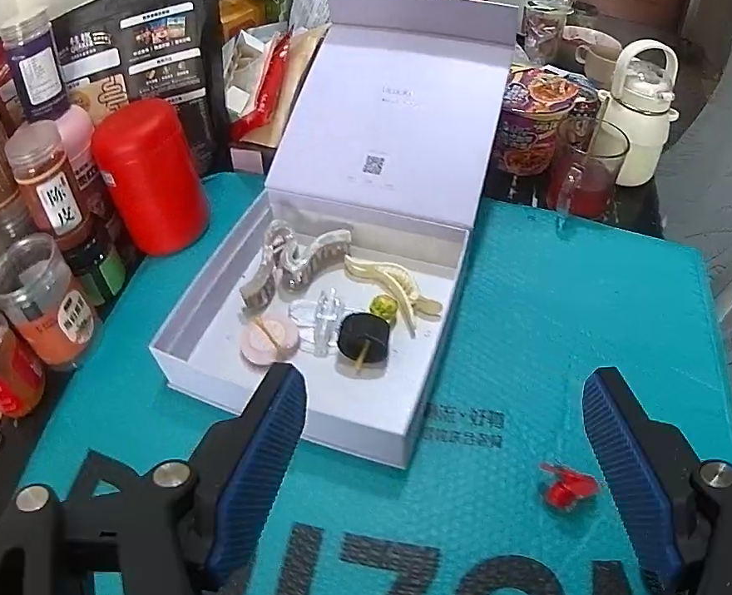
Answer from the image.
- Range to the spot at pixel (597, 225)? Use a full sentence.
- The spot at pixel (597, 225) lies at roughly 0.533 m from the camera.
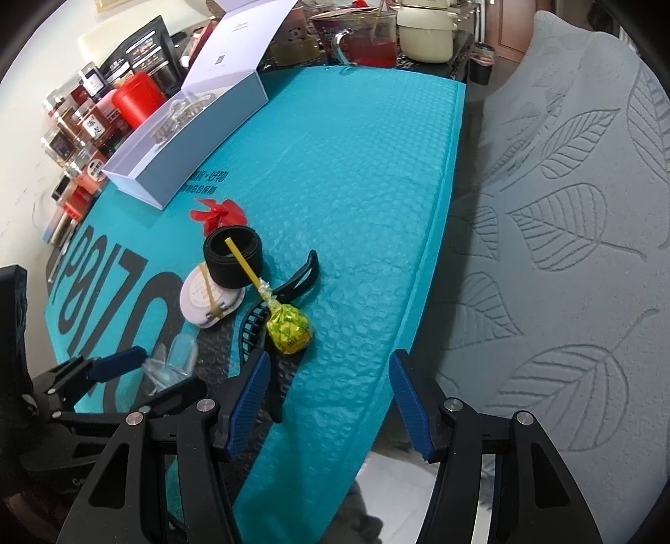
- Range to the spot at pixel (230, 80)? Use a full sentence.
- The spot at pixel (230, 80) lies at roughly 0.284 m from the camera.
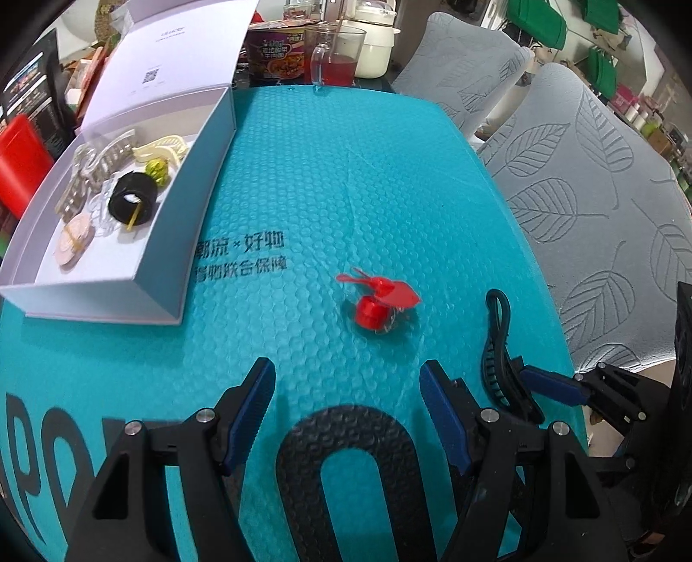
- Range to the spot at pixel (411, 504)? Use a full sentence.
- The spot at pixel (411, 504) lies at roughly 0.118 m from the camera.
